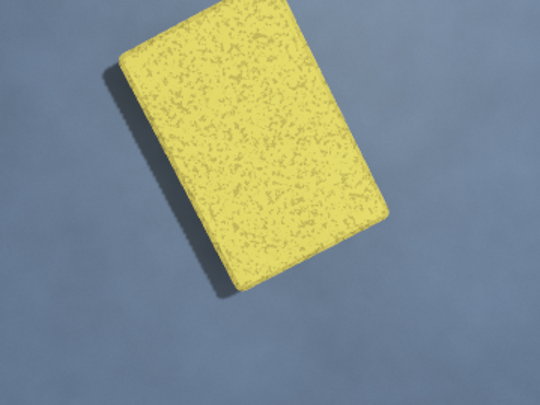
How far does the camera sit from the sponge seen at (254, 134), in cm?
From where the picture was taken, the sponge seen at (254, 134) is about 37.4 centimetres away.
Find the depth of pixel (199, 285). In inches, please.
Pixel (199, 285) has a depth from the camera of 16.0 inches.
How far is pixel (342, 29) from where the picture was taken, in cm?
The camera is separated from pixel (342, 29) by 40.2 centimetres.
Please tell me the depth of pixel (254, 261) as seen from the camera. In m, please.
From where the picture was taken, pixel (254, 261) is about 0.378 metres away.
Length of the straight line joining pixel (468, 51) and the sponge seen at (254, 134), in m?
The vector from pixel (468, 51) to the sponge seen at (254, 134) has a length of 0.100 metres.
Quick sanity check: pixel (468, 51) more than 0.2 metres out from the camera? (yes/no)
Yes
